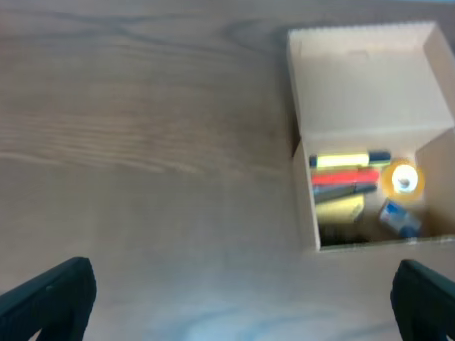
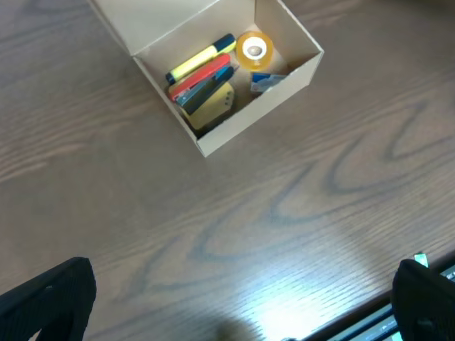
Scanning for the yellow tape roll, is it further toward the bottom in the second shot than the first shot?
no
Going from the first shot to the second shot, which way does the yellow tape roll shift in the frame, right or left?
left
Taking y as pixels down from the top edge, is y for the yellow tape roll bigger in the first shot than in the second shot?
yes
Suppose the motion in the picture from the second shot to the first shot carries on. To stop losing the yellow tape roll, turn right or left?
right
